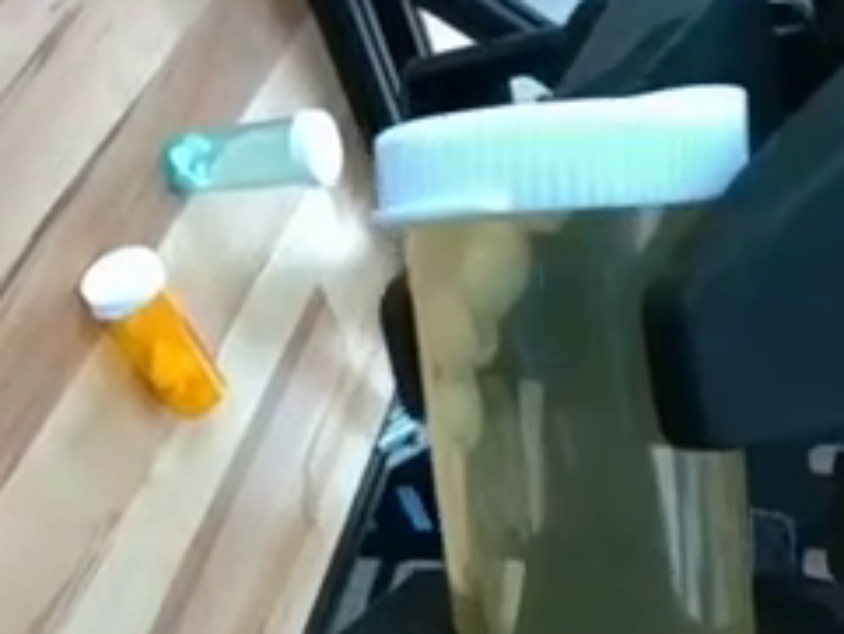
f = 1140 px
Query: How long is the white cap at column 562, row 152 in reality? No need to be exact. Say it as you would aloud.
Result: Three centimetres.
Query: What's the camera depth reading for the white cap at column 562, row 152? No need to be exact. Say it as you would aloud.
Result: Eight centimetres.
